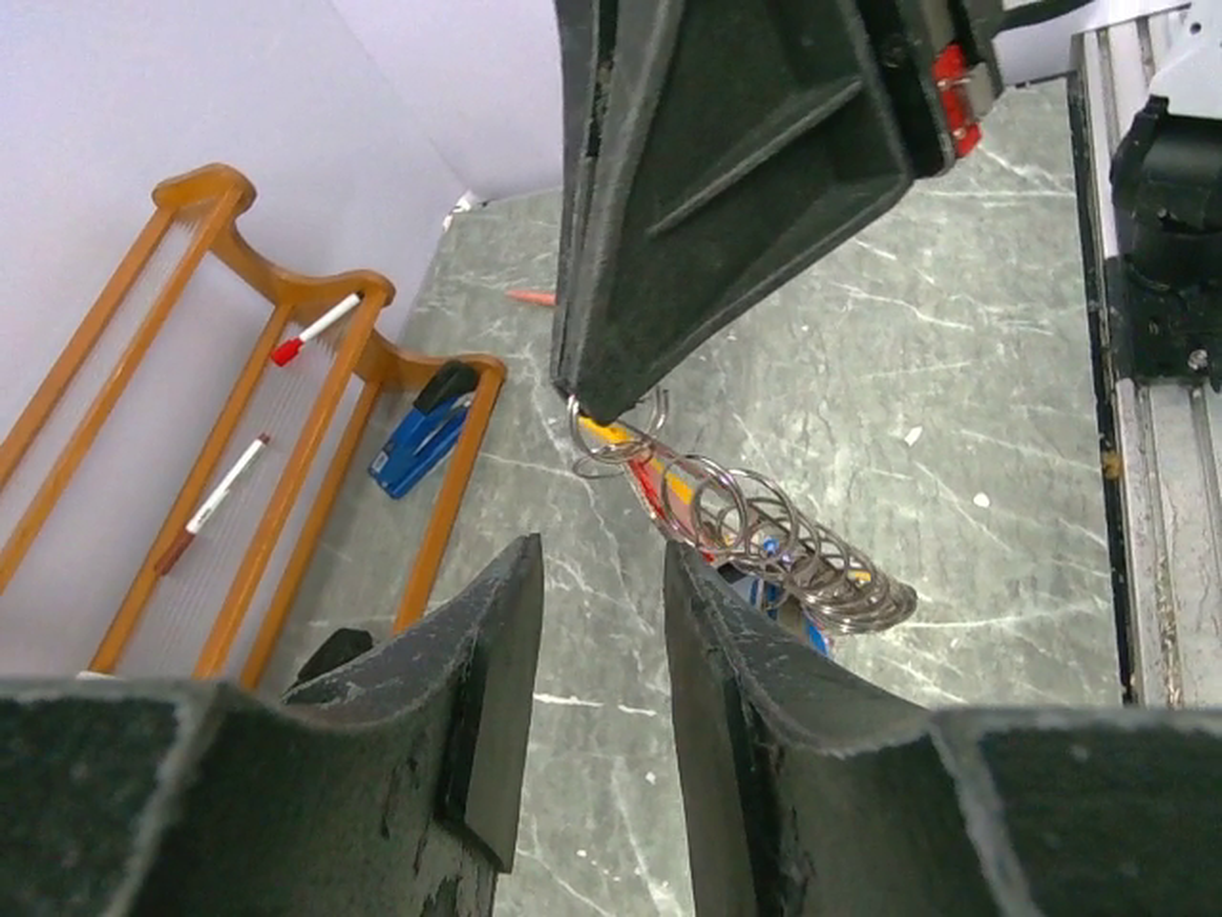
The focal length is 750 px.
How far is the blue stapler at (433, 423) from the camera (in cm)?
75.5
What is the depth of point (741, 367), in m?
0.664
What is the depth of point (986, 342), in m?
0.574
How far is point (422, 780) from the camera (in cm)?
6.8
